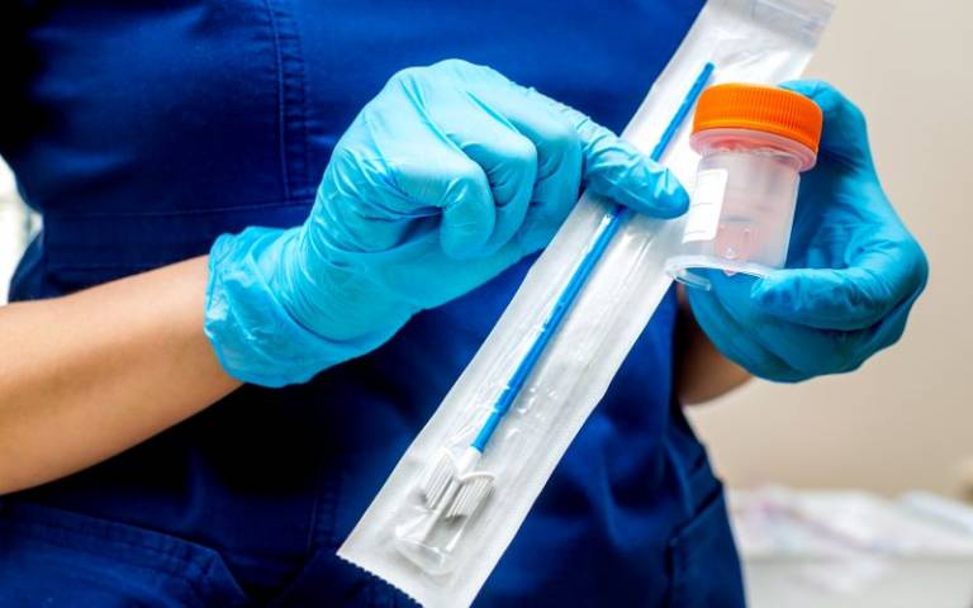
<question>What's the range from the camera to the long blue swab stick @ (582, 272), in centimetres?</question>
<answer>Estimated at 55.1 cm.</answer>
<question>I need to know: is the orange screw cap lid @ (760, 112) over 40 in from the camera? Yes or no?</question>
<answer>No.</answer>
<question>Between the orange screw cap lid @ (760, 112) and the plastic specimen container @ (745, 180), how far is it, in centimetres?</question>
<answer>About 2.7 cm, straight-line.</answer>
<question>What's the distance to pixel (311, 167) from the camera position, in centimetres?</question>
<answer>Estimated at 59.9 cm.</answer>
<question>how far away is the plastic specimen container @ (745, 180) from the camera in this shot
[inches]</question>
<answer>20.3 in or so.</answer>
